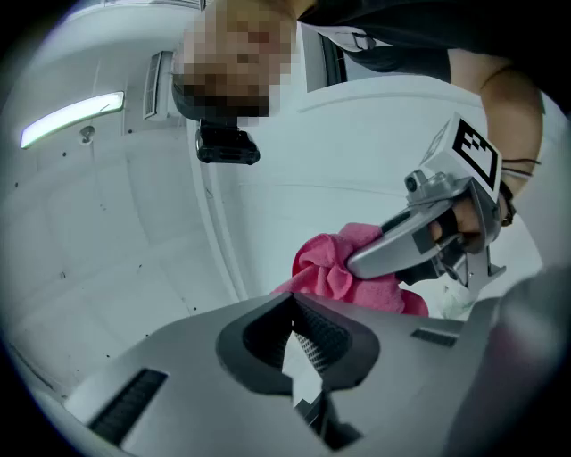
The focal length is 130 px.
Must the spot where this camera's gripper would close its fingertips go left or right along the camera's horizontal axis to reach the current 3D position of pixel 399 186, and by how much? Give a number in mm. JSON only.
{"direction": "right", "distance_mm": 533}

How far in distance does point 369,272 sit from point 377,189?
68.0cm

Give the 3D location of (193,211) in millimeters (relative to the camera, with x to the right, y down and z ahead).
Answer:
(-1342, -258, 1681)

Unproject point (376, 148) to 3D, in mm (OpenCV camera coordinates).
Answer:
(437, -395, 529)

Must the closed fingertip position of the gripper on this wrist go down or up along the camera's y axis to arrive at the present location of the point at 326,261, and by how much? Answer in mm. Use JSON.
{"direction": "up", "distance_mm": 23}

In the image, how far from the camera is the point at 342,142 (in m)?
0.631

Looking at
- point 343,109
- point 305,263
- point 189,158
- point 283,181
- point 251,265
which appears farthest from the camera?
point 251,265

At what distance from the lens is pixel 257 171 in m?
1.175

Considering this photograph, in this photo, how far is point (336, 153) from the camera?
2.220 ft

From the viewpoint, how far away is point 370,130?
20.13 inches

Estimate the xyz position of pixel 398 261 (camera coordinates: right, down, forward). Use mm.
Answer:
(90, 26, 90)

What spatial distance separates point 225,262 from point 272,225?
877mm

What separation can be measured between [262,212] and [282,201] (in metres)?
0.330

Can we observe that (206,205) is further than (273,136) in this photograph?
Yes

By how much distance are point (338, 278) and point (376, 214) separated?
2.311ft

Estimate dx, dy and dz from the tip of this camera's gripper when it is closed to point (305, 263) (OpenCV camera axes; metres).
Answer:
(0.012, -0.015, 0.037)

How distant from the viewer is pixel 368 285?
0.105 meters

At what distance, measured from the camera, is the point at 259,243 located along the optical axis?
5.390 feet

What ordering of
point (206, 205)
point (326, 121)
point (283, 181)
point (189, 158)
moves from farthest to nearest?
point (189, 158)
point (206, 205)
point (283, 181)
point (326, 121)

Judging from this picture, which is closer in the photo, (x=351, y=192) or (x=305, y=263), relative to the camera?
(x=305, y=263)

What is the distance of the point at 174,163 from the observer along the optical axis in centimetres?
135.8

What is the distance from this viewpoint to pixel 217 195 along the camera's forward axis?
131.7cm

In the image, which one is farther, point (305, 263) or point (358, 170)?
point (358, 170)

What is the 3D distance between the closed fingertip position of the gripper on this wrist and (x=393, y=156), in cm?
74.1

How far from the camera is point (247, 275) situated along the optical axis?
2.384 metres

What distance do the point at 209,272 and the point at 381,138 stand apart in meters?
2.612

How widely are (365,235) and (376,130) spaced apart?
0.705 meters
